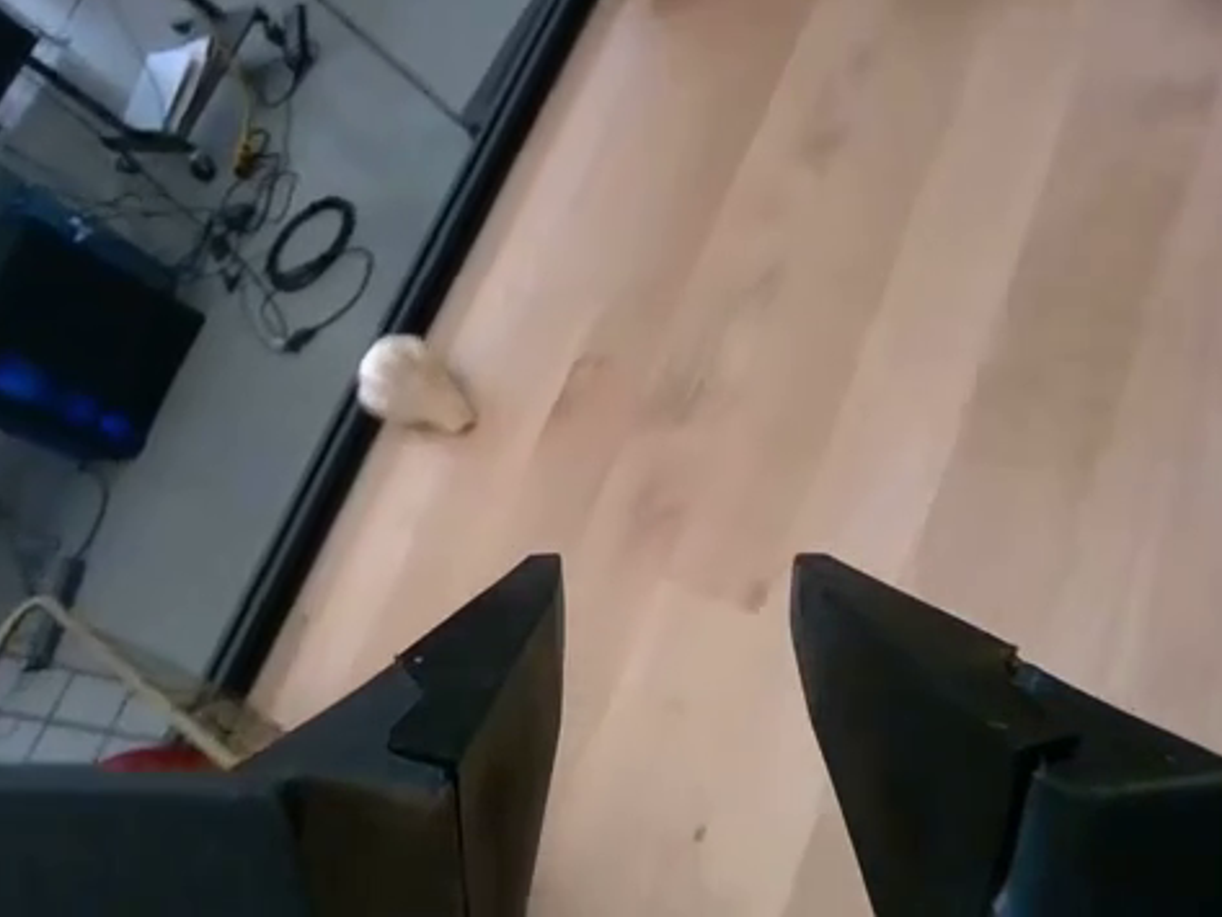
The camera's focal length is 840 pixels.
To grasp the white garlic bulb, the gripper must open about 5.3 cm.
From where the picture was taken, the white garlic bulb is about 43.1 cm away.
